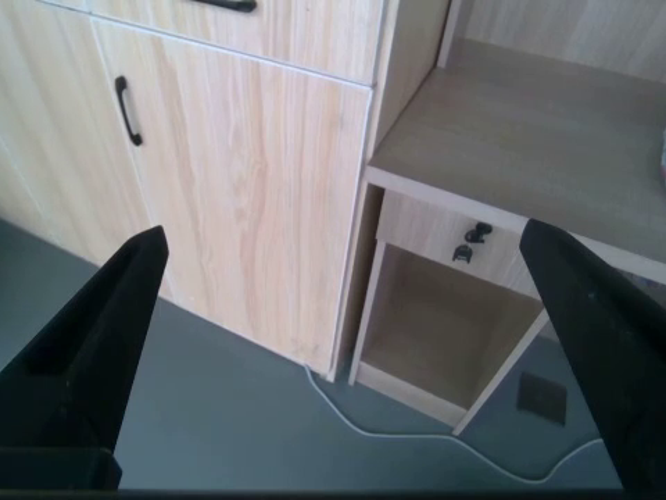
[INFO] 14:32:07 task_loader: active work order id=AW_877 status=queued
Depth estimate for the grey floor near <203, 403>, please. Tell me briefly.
The grey floor near <203, 403> sits about 40.8 in away.
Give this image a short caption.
Wooden cabinet and desk above a grey floor
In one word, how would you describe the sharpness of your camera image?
Soft
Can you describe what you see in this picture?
I see light wood-grain cabinets with black handles beside a desk with a small drawer and an open compartment, a pale cable running across a grey floor, and black gripper fingers at the edges of the view.
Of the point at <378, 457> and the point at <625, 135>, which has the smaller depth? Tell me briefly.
Pretty sure it's the point at <625, 135>.
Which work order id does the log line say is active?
The active work order id is AW_877.
